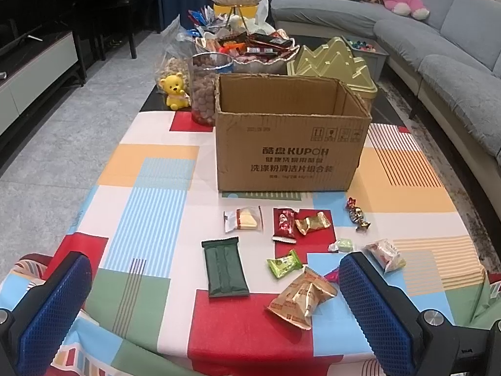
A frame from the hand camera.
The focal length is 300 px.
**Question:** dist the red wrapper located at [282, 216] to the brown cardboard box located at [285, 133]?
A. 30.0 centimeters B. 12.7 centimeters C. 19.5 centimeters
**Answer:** B

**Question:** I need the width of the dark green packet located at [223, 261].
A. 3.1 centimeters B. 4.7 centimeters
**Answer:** B

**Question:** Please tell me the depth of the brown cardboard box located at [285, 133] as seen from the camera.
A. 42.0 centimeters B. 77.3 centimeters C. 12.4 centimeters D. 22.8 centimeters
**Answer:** A

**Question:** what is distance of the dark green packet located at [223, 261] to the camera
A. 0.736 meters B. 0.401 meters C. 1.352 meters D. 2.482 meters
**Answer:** B

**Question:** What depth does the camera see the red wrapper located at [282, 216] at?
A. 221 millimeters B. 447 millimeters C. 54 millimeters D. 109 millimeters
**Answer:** B

